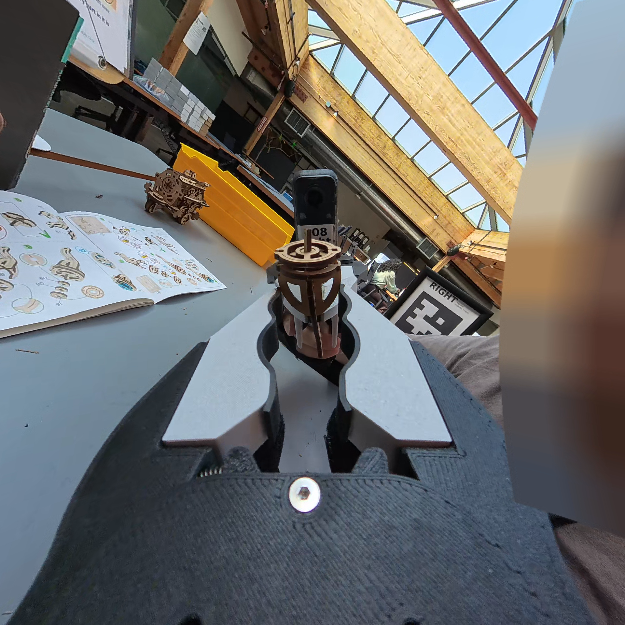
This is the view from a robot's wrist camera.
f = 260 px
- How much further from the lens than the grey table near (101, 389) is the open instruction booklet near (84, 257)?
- 2.3 inches
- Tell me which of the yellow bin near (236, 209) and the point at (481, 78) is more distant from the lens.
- the point at (481, 78)
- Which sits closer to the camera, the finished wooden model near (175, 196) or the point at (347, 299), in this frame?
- the point at (347, 299)
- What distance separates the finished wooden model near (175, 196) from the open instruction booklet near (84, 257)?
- 9.7 inches
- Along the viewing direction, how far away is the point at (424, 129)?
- 154.2 inches
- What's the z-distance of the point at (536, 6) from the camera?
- 157.8 inches
